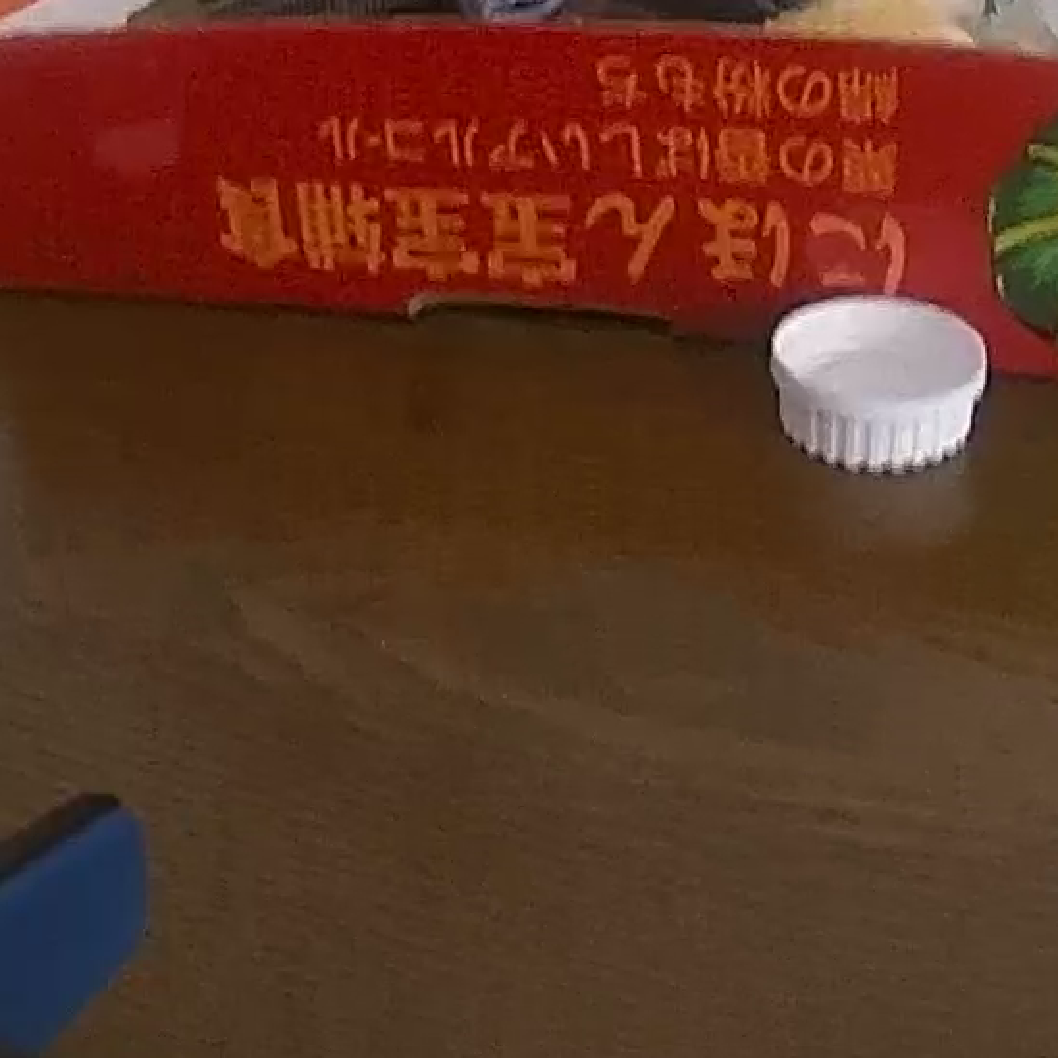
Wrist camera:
Hey, the place where the open box at (615,218) is: how would the jar lid at (879,388) have to move to get there, in the camera's left/right, up/down and forward/back?
[a] 2 inches left, 1 inch up and 1 inch forward
[b] 2 inches right, 1 inch down and 1 inch forward
[c] 2 inches right, 1 inch up and 1 inch forward
[d] 2 inches left, 1 inch down and 1 inch forward
a
Is the jar lid over 0.7 inches across?
[a] No
[b] Yes
b
